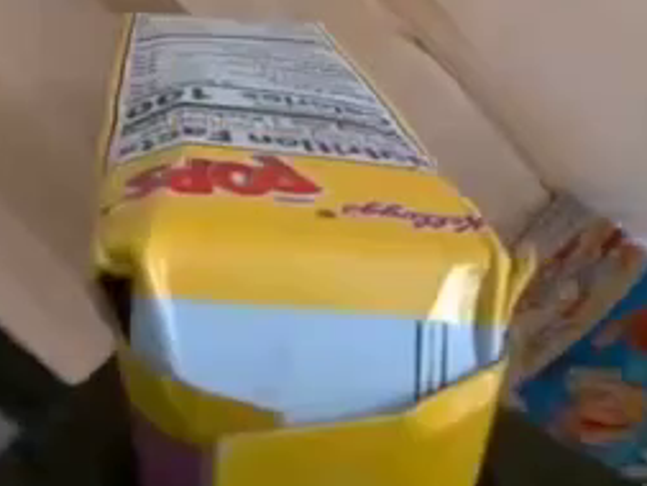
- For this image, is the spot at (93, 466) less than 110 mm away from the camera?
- Yes.
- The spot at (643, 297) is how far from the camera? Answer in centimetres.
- 17.9 cm.
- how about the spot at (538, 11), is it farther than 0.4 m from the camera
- No.
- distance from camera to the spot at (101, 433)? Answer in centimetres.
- 7.4 cm.
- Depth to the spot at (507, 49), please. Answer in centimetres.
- 20.6 cm.
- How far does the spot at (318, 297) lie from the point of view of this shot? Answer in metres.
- 0.066 m.
